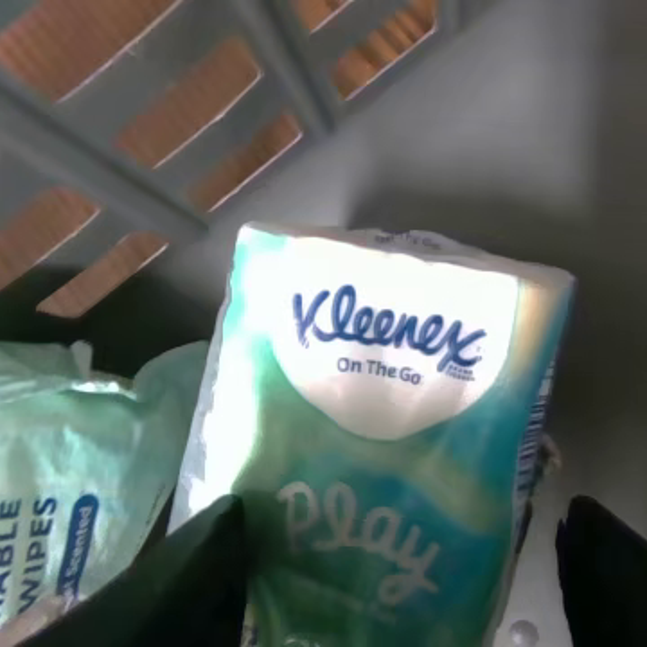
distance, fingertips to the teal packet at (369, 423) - 3 cm.
